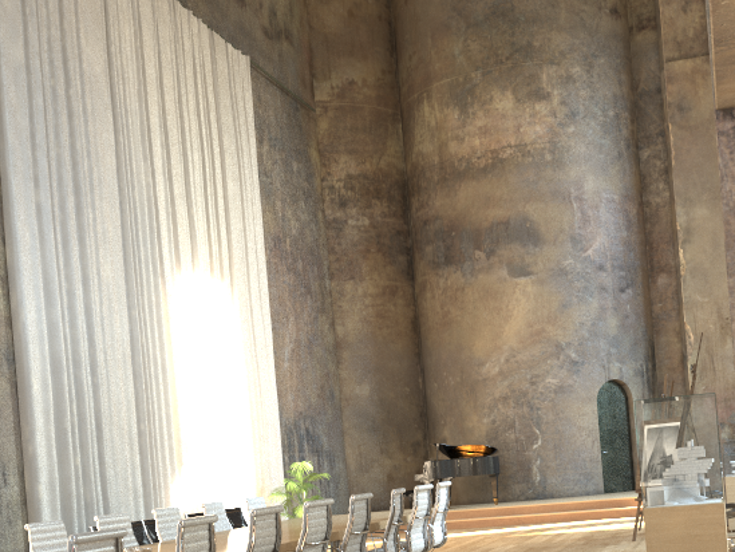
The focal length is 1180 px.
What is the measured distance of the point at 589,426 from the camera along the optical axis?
76.3ft

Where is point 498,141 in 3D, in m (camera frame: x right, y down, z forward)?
(2.63, -2.62, 24.31)

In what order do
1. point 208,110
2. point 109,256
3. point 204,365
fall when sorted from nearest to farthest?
point 109,256
point 204,365
point 208,110

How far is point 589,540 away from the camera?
1543 centimetres

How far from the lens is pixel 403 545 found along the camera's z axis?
1072 cm

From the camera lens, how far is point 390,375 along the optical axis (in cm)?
2533

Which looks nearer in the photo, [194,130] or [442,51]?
[194,130]

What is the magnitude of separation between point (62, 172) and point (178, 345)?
11.2ft

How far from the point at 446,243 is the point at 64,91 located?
421 inches

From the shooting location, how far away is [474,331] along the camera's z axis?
79.0ft

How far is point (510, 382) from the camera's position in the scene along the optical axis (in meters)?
23.6

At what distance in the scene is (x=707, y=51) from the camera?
16958 mm

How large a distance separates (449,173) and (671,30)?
8.20 meters

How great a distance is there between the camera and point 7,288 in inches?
549

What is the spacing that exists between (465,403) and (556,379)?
1979 millimetres

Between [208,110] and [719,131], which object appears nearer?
[719,131]

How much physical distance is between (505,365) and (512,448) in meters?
1.67

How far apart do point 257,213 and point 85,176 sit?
588 cm

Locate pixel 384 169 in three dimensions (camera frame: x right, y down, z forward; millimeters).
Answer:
(387, -2234, 26261)

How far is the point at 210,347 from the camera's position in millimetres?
18603

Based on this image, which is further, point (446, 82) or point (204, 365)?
point (446, 82)

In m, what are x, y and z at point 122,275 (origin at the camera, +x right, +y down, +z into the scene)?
(-3.30, 0.02, 16.26)

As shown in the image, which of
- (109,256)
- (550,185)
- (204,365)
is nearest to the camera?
(109,256)
